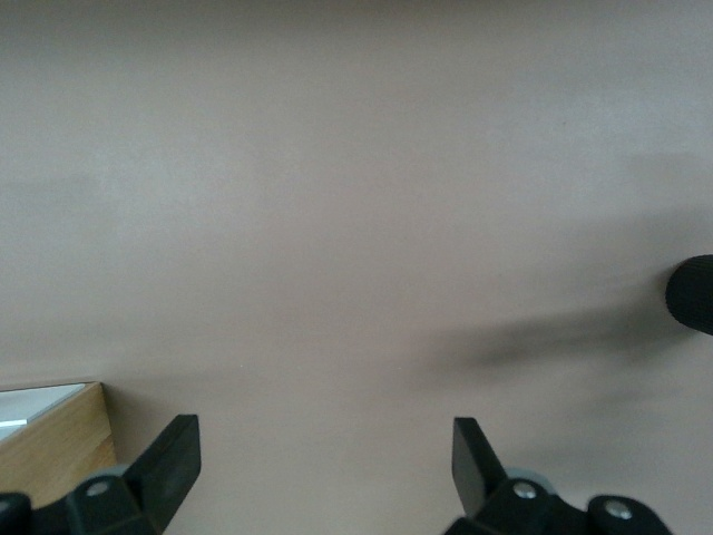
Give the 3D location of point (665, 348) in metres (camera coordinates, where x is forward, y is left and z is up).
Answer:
(0.560, -0.402, -0.103)

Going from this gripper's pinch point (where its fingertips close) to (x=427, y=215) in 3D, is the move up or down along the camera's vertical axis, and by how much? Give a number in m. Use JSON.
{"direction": "up", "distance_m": 0.127}

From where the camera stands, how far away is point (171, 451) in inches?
4.98

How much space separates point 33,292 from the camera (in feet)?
1.845

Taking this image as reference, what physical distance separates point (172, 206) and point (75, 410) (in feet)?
0.914

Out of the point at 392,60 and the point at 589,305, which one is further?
the point at 589,305

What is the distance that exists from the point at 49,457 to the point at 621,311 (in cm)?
70.8

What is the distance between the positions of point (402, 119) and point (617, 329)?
0.387 metres

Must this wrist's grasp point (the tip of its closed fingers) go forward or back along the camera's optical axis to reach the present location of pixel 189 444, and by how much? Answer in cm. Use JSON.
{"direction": "back", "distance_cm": 2.2}

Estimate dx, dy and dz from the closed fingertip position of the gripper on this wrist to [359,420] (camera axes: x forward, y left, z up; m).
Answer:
(0.417, -0.011, -0.144)

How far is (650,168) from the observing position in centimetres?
52.8

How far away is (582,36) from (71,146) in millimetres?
638

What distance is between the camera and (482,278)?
0.551m

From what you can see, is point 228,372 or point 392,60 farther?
point 228,372

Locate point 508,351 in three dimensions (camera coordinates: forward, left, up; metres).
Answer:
(0.564, -0.196, -0.108)

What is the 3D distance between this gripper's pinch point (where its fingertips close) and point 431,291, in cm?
40.5

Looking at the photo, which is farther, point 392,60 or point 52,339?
point 52,339

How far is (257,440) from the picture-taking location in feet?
1.928

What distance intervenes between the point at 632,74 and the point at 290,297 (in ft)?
1.639

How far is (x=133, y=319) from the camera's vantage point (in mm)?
565

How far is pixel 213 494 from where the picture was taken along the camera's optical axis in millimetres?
601

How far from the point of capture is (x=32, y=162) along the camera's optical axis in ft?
1.767

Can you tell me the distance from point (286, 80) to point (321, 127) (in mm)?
69

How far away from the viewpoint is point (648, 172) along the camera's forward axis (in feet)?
1.736

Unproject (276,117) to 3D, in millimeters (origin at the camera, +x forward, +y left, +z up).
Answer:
(527, 101, 186)
